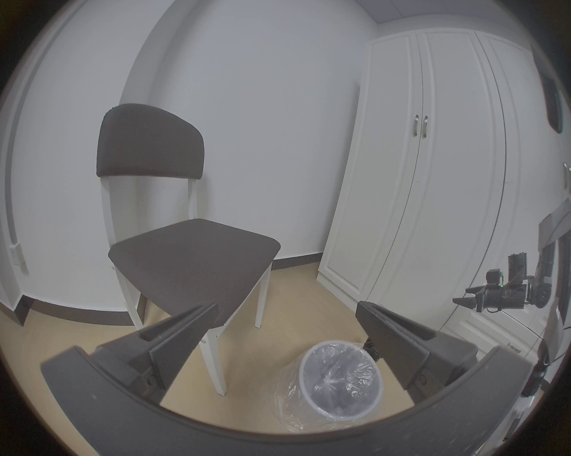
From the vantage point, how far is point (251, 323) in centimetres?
64.3

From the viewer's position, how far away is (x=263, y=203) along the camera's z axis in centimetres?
88.5

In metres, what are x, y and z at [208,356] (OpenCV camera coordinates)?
(-0.152, 0.254, 0.228)

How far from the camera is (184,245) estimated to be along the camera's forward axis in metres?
0.355

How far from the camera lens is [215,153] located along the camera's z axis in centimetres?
65.3

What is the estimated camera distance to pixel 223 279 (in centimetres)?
27.4

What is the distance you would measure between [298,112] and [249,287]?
95.8 cm

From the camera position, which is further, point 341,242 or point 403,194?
point 341,242

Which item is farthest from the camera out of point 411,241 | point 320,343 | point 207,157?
point 207,157

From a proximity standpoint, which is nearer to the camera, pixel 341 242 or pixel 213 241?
pixel 213 241

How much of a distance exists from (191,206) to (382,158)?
0.923 meters

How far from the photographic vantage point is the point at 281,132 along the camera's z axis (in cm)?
78.2

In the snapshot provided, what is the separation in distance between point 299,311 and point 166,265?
71.3 centimetres

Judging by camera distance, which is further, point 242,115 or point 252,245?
point 242,115

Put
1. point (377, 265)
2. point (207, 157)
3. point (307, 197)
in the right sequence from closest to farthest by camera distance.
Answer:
point (207, 157)
point (377, 265)
point (307, 197)

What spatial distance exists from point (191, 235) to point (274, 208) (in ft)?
1.912

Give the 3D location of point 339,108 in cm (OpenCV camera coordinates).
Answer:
(39.1, -87.4, 90.6)

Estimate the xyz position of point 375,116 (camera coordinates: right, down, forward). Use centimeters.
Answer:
(50.0, -62.2, 65.4)

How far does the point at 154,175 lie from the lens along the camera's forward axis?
0.356 metres

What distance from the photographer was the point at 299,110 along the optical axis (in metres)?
0.777

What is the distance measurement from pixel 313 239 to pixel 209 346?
1091mm

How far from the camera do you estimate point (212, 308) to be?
88mm

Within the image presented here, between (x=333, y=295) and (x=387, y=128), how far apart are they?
1048 millimetres
